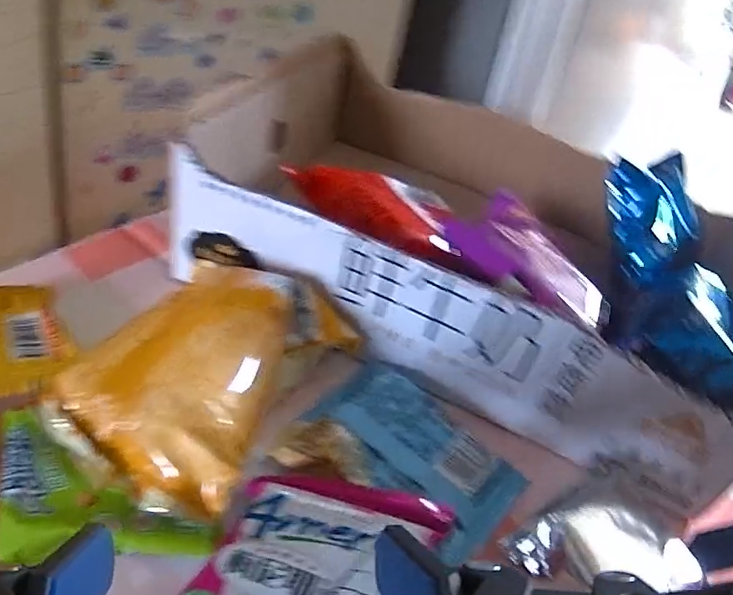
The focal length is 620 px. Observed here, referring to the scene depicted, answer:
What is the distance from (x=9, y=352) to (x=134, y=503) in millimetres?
100

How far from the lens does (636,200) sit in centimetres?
31.7

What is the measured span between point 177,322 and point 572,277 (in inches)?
6.73

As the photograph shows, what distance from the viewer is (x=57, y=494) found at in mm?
173

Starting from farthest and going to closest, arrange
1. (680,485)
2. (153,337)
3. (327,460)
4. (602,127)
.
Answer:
(602,127) → (680,485) → (327,460) → (153,337)

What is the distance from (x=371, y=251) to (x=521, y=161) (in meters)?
0.195

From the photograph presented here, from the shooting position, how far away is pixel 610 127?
57.0 centimetres

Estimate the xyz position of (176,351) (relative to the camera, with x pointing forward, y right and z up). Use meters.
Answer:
(0.190, -0.060, -0.017)

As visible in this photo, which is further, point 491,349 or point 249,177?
point 249,177

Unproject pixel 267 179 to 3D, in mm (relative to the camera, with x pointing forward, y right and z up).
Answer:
(347, -55, 68)

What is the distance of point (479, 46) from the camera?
48.8cm

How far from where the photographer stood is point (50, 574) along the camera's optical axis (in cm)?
8.6

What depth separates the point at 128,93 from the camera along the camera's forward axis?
0.297 metres

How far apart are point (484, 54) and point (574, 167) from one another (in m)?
0.164

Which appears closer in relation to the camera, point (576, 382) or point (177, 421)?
point (177, 421)

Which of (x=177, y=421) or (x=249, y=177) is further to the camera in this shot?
(x=249, y=177)

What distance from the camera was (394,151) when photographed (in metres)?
0.421

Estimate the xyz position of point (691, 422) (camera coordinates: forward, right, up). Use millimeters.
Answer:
(219, 131, -43)

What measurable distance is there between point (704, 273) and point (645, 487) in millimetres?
106

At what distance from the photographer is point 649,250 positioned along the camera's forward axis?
32.0cm

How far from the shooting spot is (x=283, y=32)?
35.3cm

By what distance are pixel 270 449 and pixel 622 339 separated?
163 mm

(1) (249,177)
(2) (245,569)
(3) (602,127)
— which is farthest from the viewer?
(3) (602,127)
